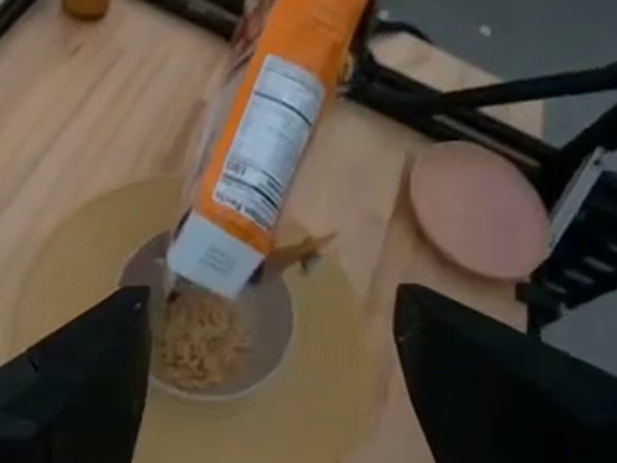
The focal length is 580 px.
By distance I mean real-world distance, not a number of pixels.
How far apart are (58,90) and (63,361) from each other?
0.665 meters

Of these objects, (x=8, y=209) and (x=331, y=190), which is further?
(x=331, y=190)

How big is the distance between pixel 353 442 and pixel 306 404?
2.30 inches

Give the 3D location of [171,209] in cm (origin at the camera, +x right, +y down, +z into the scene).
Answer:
(-15.3, -2.4, 63.3)

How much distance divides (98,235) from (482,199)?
51.3 cm

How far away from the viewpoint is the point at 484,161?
2.744 ft

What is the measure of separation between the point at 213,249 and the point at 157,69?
1.532ft

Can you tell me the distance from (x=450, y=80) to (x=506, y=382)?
0.895 metres

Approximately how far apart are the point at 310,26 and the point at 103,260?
334 mm

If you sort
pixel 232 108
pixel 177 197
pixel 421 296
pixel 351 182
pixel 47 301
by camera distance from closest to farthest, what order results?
1. pixel 421 296
2. pixel 232 108
3. pixel 47 301
4. pixel 177 197
5. pixel 351 182

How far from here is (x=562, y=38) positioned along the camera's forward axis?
2.725 metres

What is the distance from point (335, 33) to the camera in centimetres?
38.1

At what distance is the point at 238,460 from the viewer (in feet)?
1.763

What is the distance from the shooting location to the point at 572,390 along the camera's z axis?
7.1 cm

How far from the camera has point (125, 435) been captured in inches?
3.43

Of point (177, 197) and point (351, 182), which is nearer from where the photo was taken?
point (177, 197)

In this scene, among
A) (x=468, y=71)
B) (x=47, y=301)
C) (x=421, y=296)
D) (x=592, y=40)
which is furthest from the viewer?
(x=592, y=40)

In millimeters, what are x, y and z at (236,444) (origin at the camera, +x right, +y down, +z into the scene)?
(-68, 197, 544)

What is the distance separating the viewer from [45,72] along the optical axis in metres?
0.655

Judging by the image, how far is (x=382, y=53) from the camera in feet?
2.913

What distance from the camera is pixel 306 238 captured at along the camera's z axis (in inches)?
27.18

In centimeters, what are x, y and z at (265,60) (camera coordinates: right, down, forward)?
(-2.8, -10.7, 36.1)

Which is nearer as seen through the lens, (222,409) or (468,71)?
(222,409)
